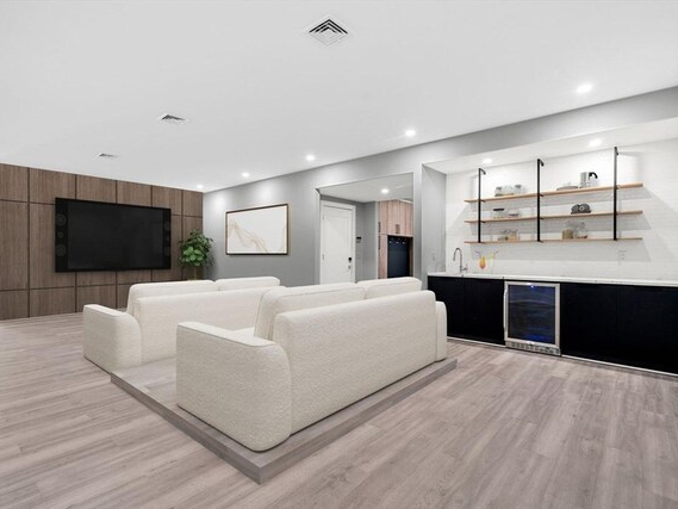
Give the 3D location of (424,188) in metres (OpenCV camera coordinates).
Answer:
(1.15, -0.89, 5.03)

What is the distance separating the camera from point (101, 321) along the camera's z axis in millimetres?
3284

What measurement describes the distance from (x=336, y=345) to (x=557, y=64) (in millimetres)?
2789

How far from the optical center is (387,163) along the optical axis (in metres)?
5.42

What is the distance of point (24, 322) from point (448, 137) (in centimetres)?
691

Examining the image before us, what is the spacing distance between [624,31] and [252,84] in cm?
283

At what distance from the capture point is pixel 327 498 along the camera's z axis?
5.30 feet

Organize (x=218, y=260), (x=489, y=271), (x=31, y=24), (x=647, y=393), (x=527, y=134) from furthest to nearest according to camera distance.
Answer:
(x=218, y=260) → (x=489, y=271) → (x=527, y=134) → (x=647, y=393) → (x=31, y=24)

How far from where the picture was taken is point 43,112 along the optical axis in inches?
154

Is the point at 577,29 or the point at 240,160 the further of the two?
the point at 240,160

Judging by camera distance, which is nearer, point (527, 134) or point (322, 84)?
point (322, 84)

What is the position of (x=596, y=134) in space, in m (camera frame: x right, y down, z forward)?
(2.56, -1.20, 3.76)

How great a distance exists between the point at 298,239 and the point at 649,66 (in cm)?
499

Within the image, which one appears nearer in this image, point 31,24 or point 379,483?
point 379,483

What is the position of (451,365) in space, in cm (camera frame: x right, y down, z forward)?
(102, 102, 342)

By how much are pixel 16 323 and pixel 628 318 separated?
8013 millimetres

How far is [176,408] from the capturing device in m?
2.34

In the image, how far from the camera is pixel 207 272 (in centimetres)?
863

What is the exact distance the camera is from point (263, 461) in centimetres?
175

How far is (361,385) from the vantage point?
8.05 feet

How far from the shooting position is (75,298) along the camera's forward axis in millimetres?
6687

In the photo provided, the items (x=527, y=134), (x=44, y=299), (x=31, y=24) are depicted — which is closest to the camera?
(x=31, y=24)

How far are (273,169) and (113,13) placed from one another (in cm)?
428
